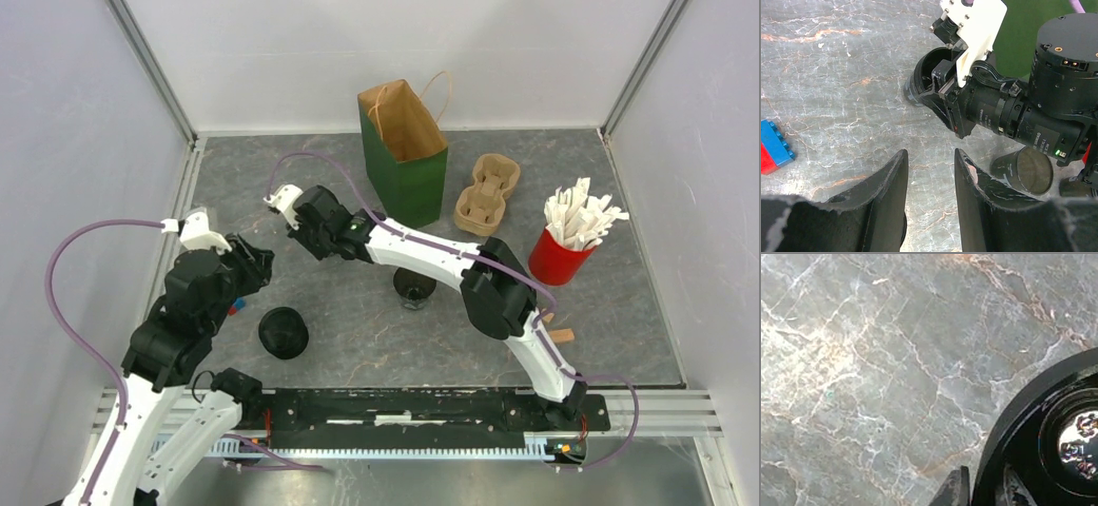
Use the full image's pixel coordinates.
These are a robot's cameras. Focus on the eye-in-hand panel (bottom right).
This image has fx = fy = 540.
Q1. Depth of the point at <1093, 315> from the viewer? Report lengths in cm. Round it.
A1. 25

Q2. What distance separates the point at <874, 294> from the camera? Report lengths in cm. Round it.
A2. 25

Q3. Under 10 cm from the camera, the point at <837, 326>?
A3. no

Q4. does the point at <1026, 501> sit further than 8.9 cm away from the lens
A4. yes

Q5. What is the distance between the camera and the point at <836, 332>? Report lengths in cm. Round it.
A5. 25

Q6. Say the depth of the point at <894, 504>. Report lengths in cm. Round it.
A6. 24

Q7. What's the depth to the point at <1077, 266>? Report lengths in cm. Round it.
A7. 25

